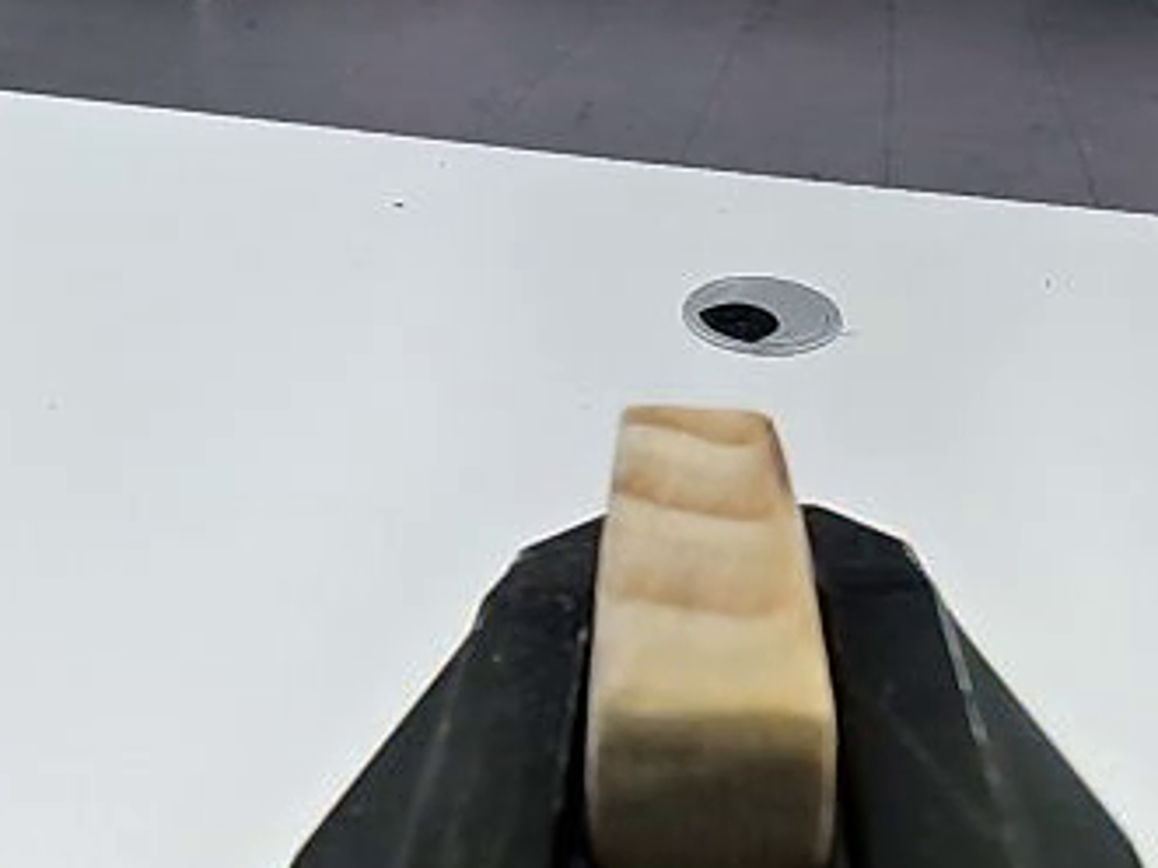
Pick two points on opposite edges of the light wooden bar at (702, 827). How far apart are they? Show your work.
True size ≈ 1.4 cm
Edge pixels: (589, 827), (830, 827)
Size in pixels = 830 - 589 = 241 px
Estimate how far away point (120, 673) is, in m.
0.240
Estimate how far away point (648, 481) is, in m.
0.080
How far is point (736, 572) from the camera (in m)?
0.070
